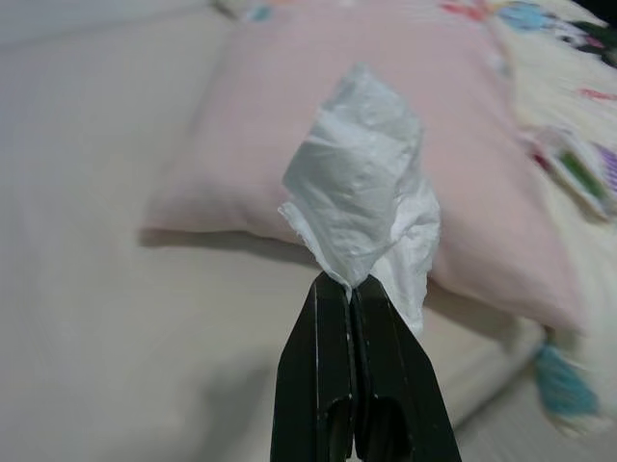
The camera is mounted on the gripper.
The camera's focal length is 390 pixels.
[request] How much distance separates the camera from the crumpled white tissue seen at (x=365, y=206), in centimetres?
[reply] 9.8 cm
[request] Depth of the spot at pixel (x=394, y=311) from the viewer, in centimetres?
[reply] 8.6 cm
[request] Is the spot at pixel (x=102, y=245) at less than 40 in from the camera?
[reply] Yes
